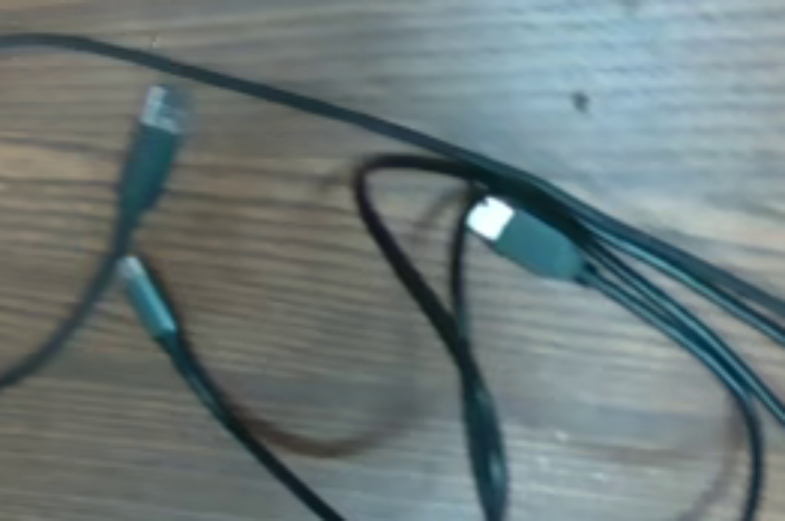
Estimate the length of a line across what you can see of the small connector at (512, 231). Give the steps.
Real size ≈ 4.0 cm
Edge pixels: (475, 209), (580, 272)
Apparent size = √((580 − 475)² + (272 − 209)²) = 122 px
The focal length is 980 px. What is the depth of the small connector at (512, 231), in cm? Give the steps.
Distance = focal length × real size / apparent size = 980 × 4.0 / 122 = 32.1 cm
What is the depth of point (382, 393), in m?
0.327
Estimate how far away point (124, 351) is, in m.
0.329
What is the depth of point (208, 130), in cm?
31.9
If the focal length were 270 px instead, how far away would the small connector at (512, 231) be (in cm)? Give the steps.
Distance = focal length × real size / apparent size = 270 × 4.0 / 122 = 8.9 cm
